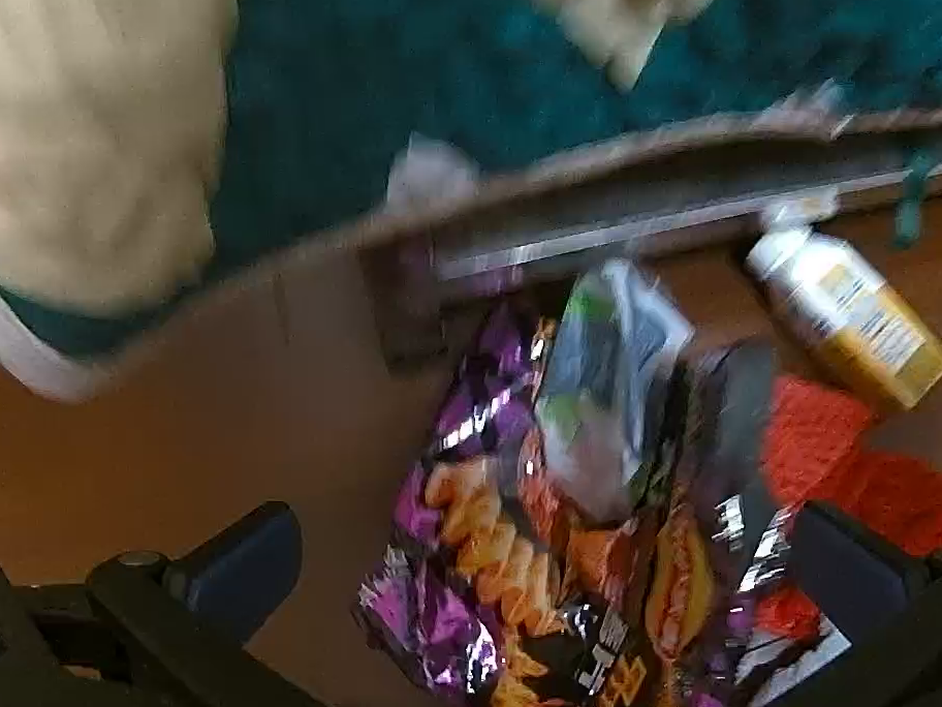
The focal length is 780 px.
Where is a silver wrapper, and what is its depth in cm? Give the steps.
Pixel: (608, 391)
Opposite edges: (568, 496), (645, 275)
Span in the image = sqrt((645 - 568)^2 + (496 - 275)^2) = 234 px
Actual span: about 10.6 cm
Distance from the camera = focal length * actual span / span in the image = 780 * 10.6 / 234 = 35.3 cm
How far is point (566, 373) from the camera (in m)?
0.361
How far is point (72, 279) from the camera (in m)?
0.134
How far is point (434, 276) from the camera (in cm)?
33.0
